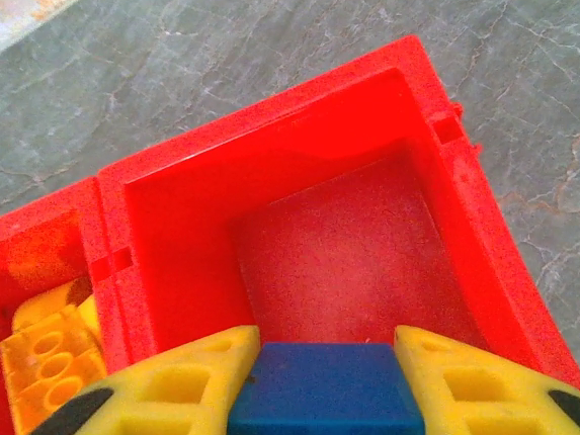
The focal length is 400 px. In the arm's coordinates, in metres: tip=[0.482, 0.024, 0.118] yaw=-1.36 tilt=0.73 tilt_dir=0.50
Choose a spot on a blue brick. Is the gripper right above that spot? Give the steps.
Blue brick: at (324, 399)
Going straight down, the gripper lands at: (329, 346)
Gap right in the image ≈ 0.006 m
Gap up in the image ≈ -0.005 m
Image right, in the arm's axes = (cos(yaw), sin(yaw)) = (cos(-1.36), sin(-1.36)) = (0.209, -0.978)
Image up, in the arm's axes = (-sin(yaw), cos(yaw)) = (0.978, 0.209)
Move = gap right · image right + gap up · image up = 0.006 · (0.209, -0.978) + (-0.005) · (0.978, 0.209) = (-0.004, -0.007) m
Goal = tip + move = (0.482, 0.024) + (-0.004, -0.007) = (0.478, 0.017) m
Distance to move = √((-0.004)² + (-0.007)²) = 0.008 m
Lined up (within 0.02 m)? 0.008 < 0.02, so yes
